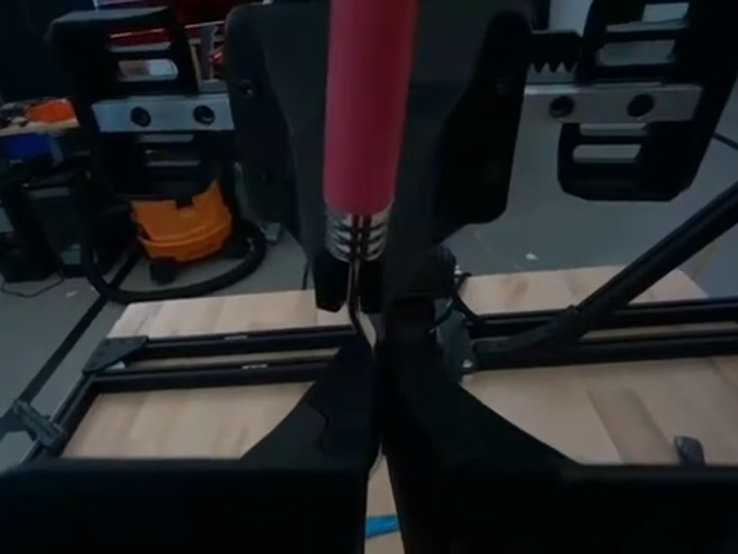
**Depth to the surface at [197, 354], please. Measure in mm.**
577 mm

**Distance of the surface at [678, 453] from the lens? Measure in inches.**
17.0 in

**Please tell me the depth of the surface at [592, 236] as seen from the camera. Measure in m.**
2.421 m

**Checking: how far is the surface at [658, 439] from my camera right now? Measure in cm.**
44.5 cm

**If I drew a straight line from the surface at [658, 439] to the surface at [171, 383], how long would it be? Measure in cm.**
48.3 cm

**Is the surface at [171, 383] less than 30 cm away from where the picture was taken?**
No

